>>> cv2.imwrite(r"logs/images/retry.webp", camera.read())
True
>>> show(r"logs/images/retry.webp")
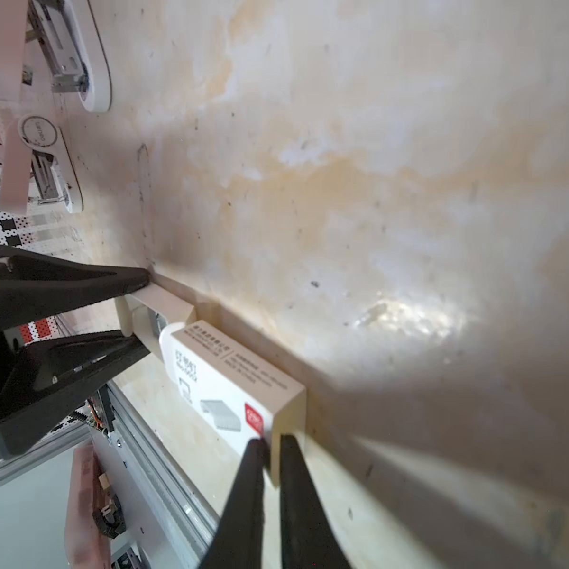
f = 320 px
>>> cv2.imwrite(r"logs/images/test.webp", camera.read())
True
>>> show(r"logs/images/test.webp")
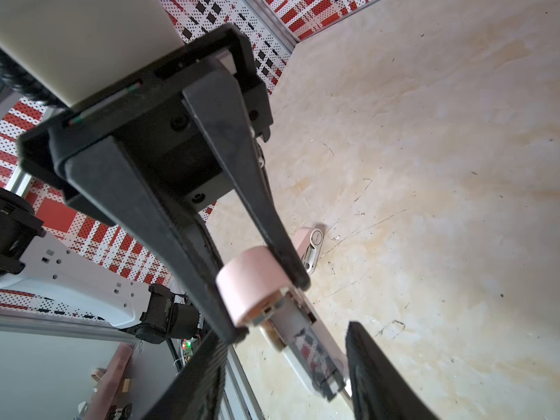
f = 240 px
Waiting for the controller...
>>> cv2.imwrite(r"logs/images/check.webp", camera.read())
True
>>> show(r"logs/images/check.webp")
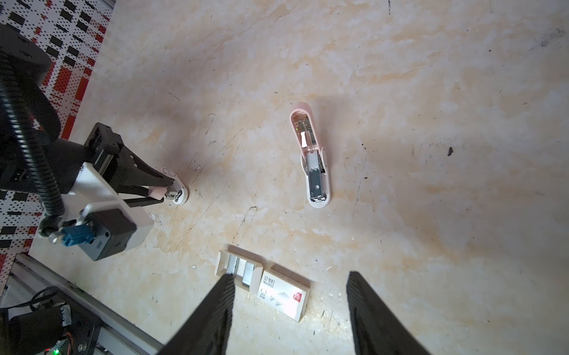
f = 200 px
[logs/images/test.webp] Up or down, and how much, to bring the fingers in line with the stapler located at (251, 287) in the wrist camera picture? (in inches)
Around 1.4 in up, I think.

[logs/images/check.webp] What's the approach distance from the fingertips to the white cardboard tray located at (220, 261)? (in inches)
I'd say 4.8 in.

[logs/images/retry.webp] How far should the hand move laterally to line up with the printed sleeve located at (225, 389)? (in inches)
My estimate is 0.5 in to the left.

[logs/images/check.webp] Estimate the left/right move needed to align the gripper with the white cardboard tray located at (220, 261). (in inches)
Probably 3.4 in to the left.

